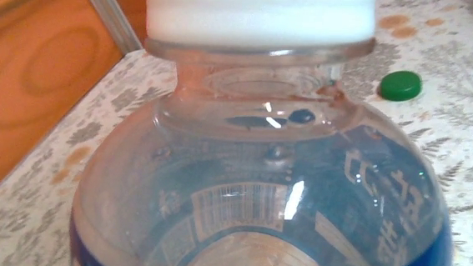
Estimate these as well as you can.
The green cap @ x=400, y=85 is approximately 4.0 centimetres in width.
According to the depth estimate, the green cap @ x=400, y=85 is 32.8 centimetres from the camera.
